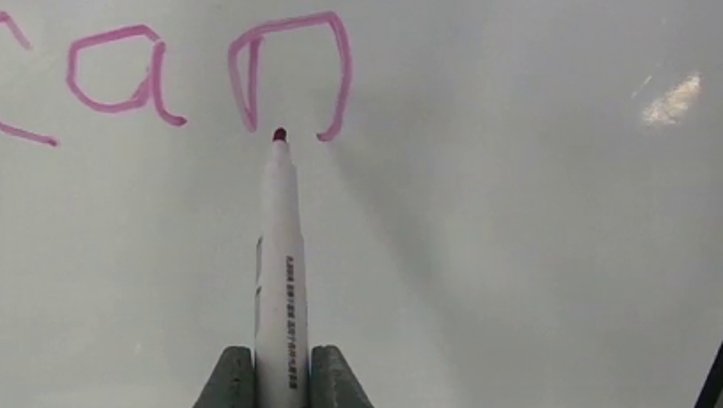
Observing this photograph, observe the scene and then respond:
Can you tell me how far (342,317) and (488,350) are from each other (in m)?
0.048

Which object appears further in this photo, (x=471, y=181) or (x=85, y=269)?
(x=85, y=269)

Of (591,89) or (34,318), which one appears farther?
(34,318)

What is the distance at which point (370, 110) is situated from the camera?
20.5 cm

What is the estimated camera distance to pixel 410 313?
0.240m

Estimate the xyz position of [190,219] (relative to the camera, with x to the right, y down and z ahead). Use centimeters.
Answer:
(-5.2, 0.5, 22.6)

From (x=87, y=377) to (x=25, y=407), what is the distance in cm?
3.5

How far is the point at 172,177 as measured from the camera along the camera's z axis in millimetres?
219

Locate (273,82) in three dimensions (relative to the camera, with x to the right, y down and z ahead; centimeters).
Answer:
(-2.4, -3.2, 20.2)

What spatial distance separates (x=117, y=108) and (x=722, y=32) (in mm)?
153

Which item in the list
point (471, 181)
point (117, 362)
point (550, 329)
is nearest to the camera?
point (471, 181)

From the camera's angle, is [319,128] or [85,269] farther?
[85,269]

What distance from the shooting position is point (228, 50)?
0.198m

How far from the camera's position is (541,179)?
212 mm

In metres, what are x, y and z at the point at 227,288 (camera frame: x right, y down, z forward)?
(-0.043, 0.027, 0.239)

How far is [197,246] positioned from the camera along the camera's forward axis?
23.1cm

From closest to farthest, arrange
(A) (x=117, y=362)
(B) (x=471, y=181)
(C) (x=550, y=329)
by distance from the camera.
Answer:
(B) (x=471, y=181) → (C) (x=550, y=329) → (A) (x=117, y=362)

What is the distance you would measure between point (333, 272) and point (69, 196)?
83 mm

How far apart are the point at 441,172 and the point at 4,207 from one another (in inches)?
5.24

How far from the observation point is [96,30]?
0.198 meters

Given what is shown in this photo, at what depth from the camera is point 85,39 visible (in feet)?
0.653

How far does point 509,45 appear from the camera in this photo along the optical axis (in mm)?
194

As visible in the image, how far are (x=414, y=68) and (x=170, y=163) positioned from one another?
0.241 feet
